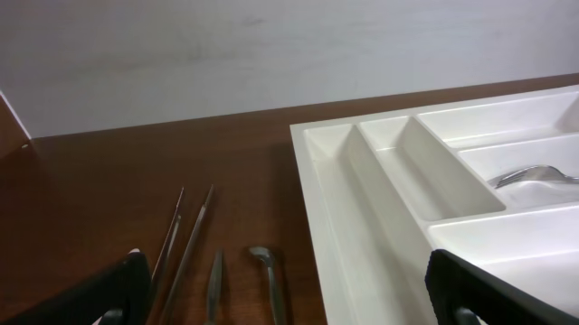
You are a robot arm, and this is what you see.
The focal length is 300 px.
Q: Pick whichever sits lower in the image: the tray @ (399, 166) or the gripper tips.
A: the gripper tips
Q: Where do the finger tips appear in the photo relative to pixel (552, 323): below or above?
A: above
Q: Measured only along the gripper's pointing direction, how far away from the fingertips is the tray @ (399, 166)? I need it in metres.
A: 0.288 metres
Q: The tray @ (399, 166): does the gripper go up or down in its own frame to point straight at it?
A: down
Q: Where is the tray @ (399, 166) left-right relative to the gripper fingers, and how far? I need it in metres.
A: right 0.149 metres
